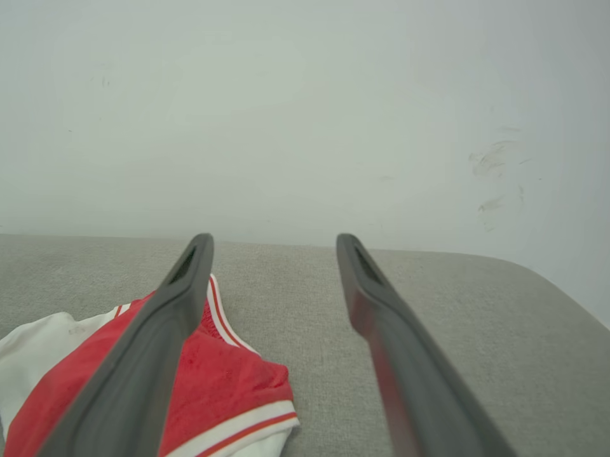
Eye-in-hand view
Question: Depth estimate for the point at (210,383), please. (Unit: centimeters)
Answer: about 19.2 cm

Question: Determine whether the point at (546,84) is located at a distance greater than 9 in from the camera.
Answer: yes

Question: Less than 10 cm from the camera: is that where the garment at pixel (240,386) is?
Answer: no

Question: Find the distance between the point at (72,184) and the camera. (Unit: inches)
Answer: about 25.2 in

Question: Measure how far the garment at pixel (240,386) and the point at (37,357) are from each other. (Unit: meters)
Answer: about 0.199 m

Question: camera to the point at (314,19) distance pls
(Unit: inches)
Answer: about 20.5 in

